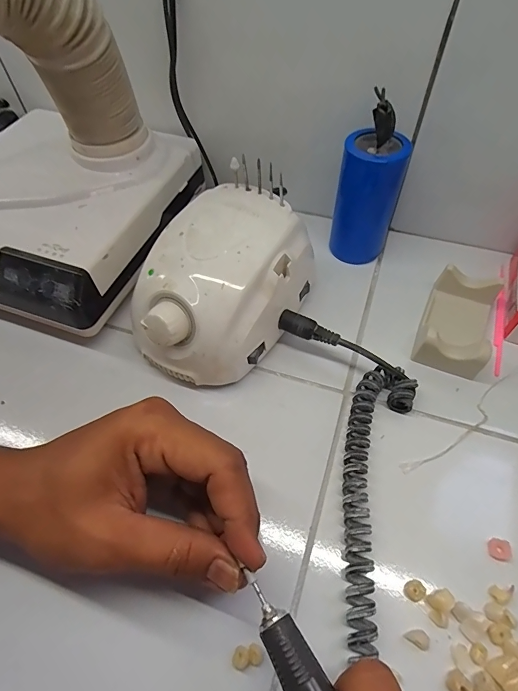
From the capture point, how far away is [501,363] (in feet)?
0.979

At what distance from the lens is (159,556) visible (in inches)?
7.19

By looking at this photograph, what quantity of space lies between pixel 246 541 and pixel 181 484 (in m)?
0.061

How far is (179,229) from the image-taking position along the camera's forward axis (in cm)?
27.8

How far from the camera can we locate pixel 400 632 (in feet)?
0.675

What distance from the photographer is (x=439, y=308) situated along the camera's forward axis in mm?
323

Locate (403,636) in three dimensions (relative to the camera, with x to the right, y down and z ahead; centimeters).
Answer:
(7.6, 15.4, 20.5)

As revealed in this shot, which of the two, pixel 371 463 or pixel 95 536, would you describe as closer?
pixel 95 536

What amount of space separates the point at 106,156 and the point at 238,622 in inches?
13.45

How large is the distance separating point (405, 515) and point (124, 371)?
22.8cm

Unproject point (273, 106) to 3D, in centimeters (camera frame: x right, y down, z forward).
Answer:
(1.5, -24.5, 39.8)

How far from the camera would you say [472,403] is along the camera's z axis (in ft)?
0.924

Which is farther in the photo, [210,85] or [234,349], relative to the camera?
[210,85]

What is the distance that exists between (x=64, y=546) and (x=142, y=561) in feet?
0.120

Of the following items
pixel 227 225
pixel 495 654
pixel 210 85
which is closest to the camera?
pixel 495 654

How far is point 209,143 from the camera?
39.4 centimetres

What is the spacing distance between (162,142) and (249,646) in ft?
1.224

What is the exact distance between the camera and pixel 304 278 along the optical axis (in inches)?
12.37

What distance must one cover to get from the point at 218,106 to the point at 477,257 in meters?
0.285

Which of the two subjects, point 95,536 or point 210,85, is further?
point 210,85

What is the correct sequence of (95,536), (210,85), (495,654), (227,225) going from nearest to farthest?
1. (95,536)
2. (495,654)
3. (227,225)
4. (210,85)

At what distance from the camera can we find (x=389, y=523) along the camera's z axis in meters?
0.236

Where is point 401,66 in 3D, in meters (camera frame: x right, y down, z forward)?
(0.148, -0.289, 0.402)
